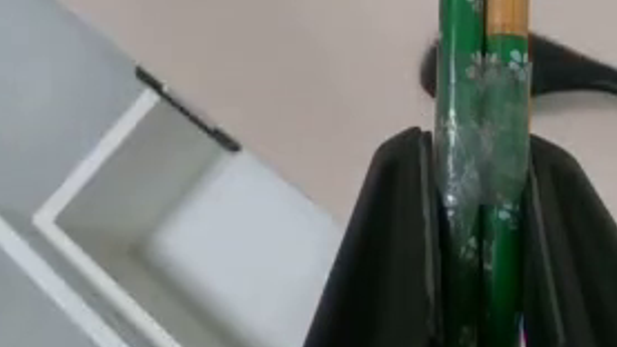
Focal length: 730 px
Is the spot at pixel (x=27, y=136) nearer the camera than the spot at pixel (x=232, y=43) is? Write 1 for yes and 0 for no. 0
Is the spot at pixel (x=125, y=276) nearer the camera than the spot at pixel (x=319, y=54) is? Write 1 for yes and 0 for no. 0
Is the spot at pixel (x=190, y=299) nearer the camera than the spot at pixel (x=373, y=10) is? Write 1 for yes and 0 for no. 0
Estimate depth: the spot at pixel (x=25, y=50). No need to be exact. 142cm
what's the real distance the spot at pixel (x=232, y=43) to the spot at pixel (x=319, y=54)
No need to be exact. 4cm
